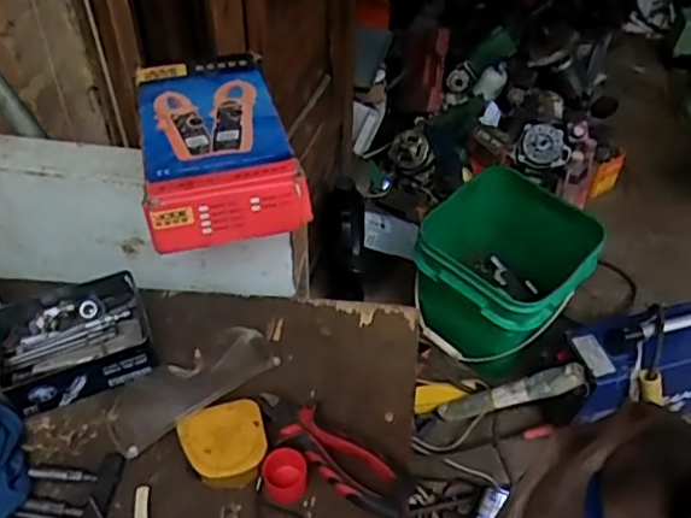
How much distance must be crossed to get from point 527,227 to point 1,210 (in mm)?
860

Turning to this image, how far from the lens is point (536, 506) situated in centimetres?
19.1

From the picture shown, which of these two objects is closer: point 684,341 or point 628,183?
point 684,341

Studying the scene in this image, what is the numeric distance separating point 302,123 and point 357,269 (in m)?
0.35

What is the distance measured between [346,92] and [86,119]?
0.48 meters

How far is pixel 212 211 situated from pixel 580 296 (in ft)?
3.21

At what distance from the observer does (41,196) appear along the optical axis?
61.0cm

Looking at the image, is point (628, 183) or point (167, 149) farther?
point (628, 183)

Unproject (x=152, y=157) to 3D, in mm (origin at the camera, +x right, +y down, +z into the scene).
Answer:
(-155, -82, 539)

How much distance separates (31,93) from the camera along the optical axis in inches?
25.96

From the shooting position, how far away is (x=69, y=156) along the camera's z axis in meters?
0.61

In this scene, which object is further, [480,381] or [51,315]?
[480,381]

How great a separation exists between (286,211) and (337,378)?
161 millimetres

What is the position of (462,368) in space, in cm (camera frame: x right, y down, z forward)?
(22.0, 20.5, 125.9)

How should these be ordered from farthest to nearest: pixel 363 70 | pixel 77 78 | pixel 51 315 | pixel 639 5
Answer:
1. pixel 363 70
2. pixel 639 5
3. pixel 77 78
4. pixel 51 315

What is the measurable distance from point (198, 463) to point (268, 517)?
0.07 meters

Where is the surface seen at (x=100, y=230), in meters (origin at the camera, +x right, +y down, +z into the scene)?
(-0.233, -0.027, 0.639)

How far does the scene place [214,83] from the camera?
0.60 metres

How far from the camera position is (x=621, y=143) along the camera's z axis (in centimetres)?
125.5

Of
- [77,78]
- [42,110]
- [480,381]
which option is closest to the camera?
[42,110]

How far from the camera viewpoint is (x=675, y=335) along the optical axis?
1073mm

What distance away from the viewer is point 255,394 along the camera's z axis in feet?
1.87

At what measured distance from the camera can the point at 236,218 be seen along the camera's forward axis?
53.3 centimetres
